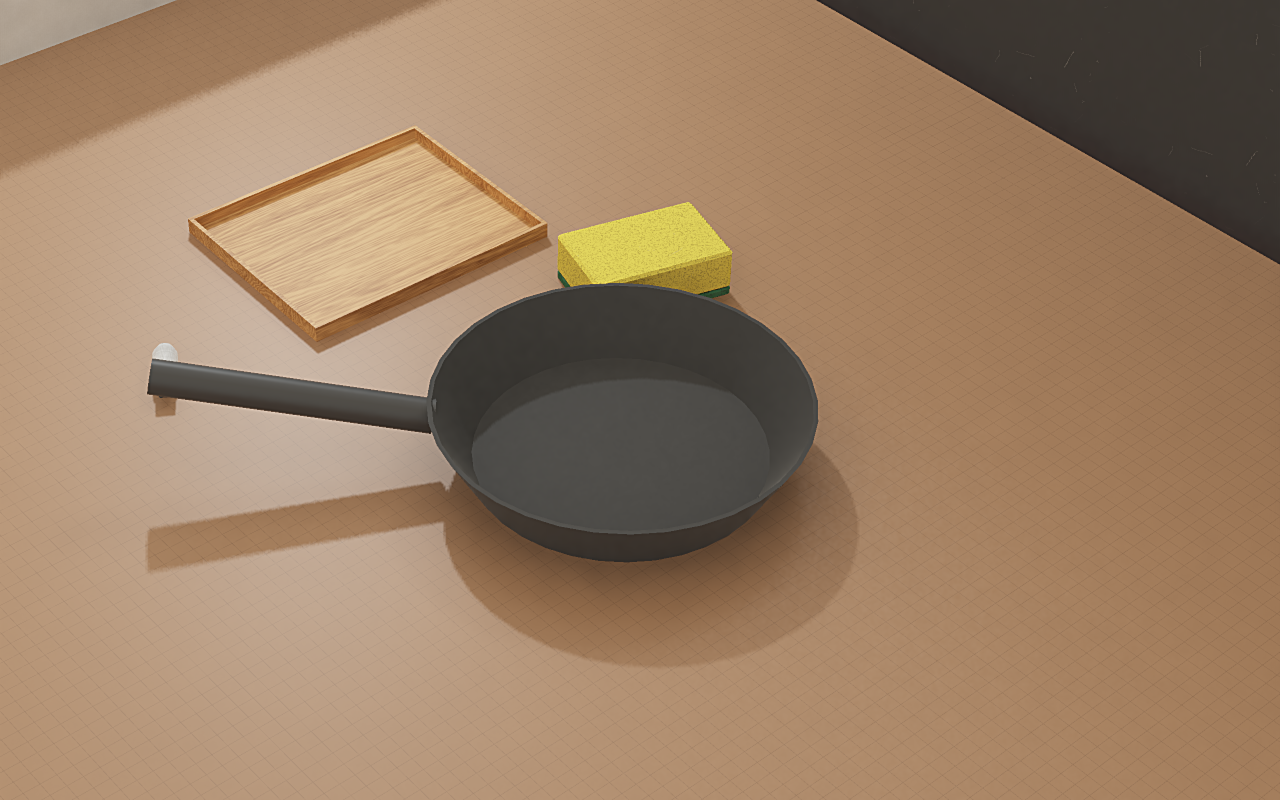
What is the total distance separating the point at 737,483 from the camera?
145.8 centimetres

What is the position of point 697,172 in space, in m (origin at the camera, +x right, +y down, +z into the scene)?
(0.042, -0.165, 1.725)

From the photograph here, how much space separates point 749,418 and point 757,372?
3.0 centimetres

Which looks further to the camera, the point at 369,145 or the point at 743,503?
the point at 369,145

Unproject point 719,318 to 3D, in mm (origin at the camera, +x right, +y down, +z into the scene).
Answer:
(51, -53, 1530)

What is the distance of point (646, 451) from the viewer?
147.9cm

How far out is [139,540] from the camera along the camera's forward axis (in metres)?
1.408

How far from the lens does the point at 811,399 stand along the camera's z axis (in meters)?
1.460

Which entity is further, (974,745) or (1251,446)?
(1251,446)

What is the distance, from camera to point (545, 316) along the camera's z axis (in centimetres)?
153.4

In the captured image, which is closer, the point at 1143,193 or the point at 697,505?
the point at 697,505

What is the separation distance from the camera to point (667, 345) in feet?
5.069

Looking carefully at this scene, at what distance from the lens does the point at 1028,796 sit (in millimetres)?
1277

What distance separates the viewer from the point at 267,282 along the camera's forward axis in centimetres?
158.8

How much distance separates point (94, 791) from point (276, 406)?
0.275 m

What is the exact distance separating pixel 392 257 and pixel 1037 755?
586 millimetres

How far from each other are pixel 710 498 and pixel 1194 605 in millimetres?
294
